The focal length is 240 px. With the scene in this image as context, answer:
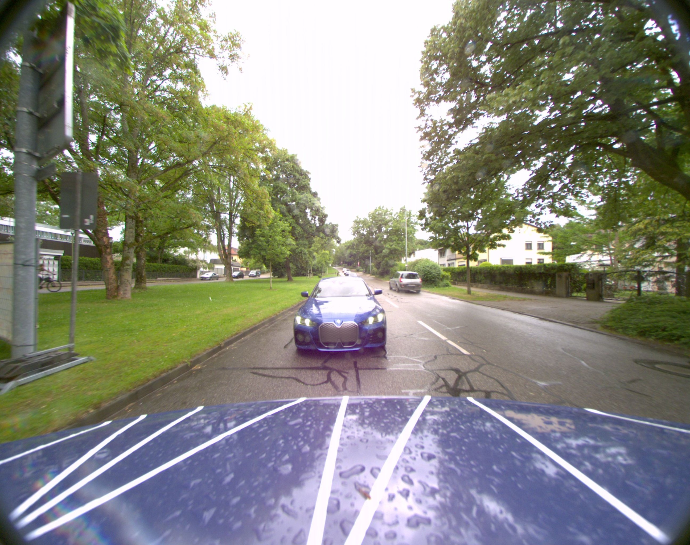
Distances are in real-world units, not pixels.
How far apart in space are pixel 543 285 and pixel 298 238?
25.0 metres

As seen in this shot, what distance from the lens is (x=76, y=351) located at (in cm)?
458

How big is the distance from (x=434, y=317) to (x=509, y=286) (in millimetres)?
12417

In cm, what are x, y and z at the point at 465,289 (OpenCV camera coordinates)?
(965, 116, 1963)

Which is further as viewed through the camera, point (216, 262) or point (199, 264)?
point (216, 262)

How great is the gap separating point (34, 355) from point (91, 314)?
193 inches

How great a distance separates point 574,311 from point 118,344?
14.7m

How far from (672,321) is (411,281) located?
36.6 ft

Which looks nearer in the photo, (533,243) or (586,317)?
(586,317)

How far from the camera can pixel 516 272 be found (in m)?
16.4

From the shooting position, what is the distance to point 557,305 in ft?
37.3

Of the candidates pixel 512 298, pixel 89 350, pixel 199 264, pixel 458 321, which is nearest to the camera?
pixel 89 350

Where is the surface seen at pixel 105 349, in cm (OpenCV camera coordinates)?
(-471, 146, 473)

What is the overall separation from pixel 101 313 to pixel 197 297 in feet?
17.5

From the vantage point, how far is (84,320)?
677 cm

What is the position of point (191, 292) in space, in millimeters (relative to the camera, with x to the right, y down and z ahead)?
(-10210, 1097, 15926)

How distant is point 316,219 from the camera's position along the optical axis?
102ft

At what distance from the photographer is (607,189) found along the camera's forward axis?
894 cm

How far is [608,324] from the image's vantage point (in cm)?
682

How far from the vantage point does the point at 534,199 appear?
32.5ft

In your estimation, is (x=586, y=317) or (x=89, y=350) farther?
(x=586, y=317)

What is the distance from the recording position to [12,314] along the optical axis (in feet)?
12.7

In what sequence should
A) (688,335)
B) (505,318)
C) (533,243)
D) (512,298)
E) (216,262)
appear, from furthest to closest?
(216,262) > (533,243) > (512,298) > (505,318) > (688,335)
